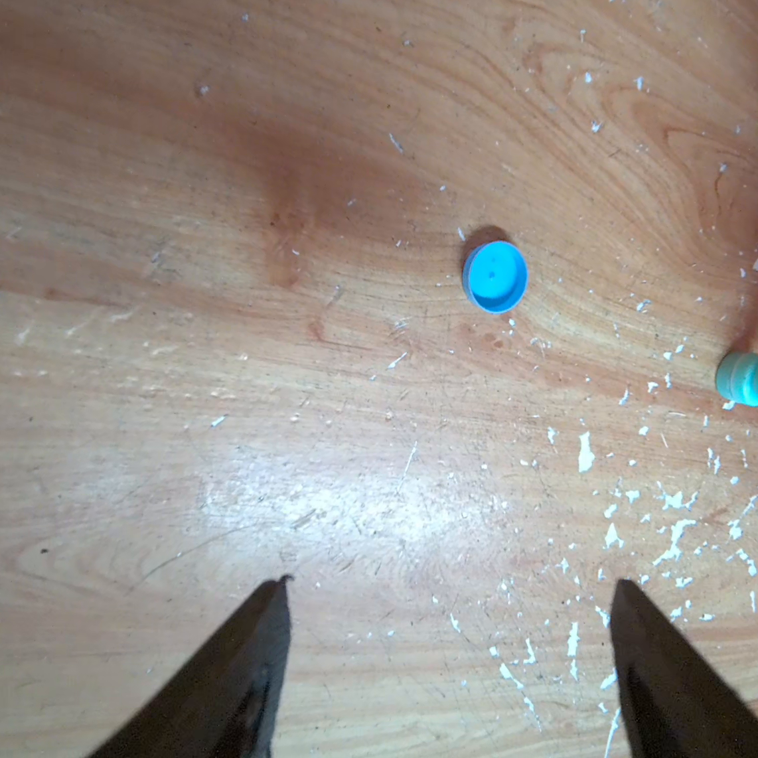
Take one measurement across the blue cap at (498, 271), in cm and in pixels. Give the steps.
Actual size ≈ 2.7 cm
Edge pixels: (477, 305), (514, 246)
Apparent size = √((514 - 477)² + (305 - 246)²) = 70 px
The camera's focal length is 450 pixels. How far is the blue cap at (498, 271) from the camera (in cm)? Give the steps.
Distance = focal length × actual size / apparent size = 450 × 2.7 / 70 = 17.4 cm
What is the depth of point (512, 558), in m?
0.22
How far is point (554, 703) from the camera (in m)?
0.25
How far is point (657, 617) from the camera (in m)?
0.08
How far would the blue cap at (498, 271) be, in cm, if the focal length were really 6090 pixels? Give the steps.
Distance = focal length × actual size / apparent size = 6090 × 2.7 / 70 = 234.9 cm
